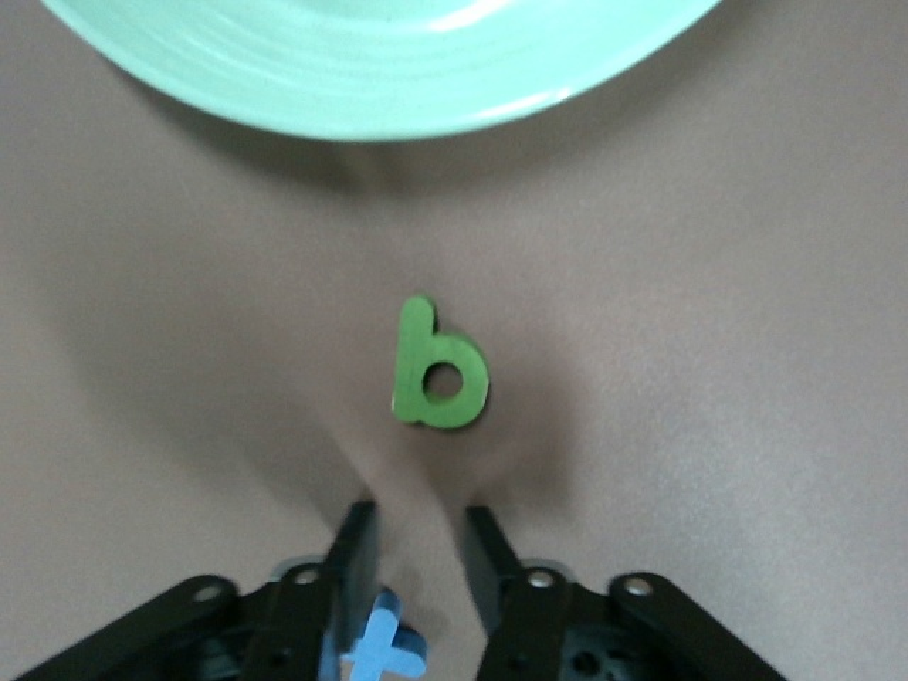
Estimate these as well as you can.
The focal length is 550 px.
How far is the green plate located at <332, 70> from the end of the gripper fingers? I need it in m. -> 0.133 m
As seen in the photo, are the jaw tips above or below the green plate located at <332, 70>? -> below
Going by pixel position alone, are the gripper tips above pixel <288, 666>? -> yes
